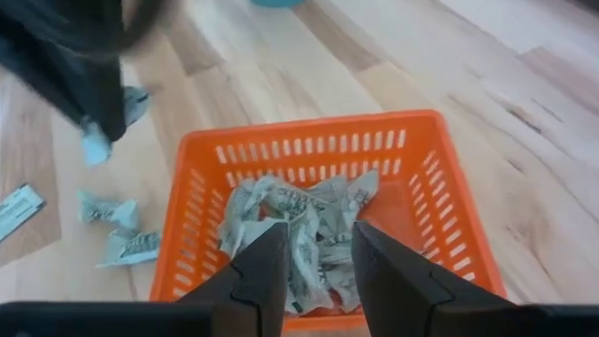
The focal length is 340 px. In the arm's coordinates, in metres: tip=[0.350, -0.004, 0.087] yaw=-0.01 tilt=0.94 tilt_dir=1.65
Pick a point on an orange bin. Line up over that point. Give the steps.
Orange bin: at (427, 180)
Where the gripper would land: (326, 291)
Error right in the picture ≈ 0.062 m
Error up in the picture ≈ 0.062 m
Picture right, in the arm's axes = (cos(yaw), sin(yaw)) = (cos(-0.01), sin(-0.01)) = (1.000, -0.010)
Picture up, in the arm's axes = (-sin(yaw), cos(yaw)) = (0.010, 1.000)
Move = error right · picture right + error up · picture up = 0.062 · (1.000, -0.010) + 0.062 · (0.010, 1.000) = (0.063, 0.061) m
New position = tip + move = (0.350, -0.004) + (0.063, 0.061) = (0.413, 0.057) m
Length of the move = √(0.063² + 0.061²) = 0.088 m
Lined up before the move (within 0.02 m)? 0.088 ≥ 0.02, so no
